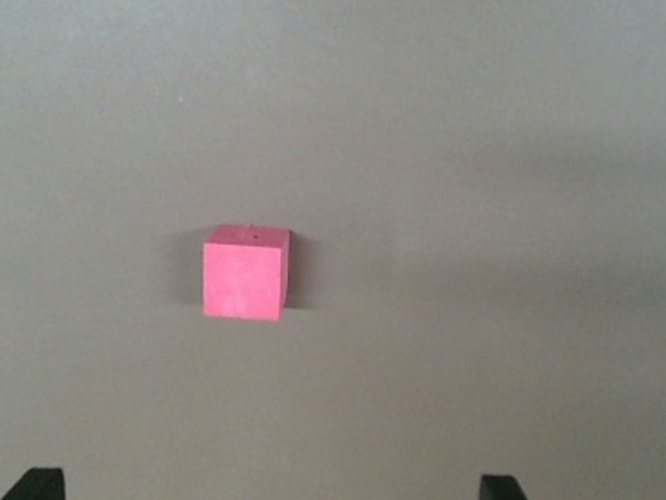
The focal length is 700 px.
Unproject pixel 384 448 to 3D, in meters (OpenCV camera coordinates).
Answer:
(0.046, 0.180, 0.637)

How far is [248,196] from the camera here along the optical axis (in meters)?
0.580

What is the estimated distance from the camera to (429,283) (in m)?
0.595

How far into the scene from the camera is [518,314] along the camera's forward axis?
600mm

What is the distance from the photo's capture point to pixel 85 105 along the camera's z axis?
56.3 centimetres

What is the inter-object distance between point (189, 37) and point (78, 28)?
8.8 centimetres

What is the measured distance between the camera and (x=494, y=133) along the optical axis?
1.839 feet

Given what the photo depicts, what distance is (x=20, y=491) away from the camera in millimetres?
134

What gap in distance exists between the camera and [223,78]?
0.555 meters

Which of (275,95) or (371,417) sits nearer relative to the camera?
(275,95)

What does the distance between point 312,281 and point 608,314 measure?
253 millimetres

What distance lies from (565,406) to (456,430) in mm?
97

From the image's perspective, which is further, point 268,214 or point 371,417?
point 371,417

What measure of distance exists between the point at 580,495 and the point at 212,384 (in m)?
0.350

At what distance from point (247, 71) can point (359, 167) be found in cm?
11.7

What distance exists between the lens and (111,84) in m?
0.558

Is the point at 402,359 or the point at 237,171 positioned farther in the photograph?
the point at 402,359

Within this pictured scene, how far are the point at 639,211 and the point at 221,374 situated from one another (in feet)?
1.244

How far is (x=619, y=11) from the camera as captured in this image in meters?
0.534

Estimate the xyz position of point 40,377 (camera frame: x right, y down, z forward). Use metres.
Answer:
(-0.266, 0.116, 0.629)

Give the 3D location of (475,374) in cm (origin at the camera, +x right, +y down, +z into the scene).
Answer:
(12.3, 10.8, 61.5)
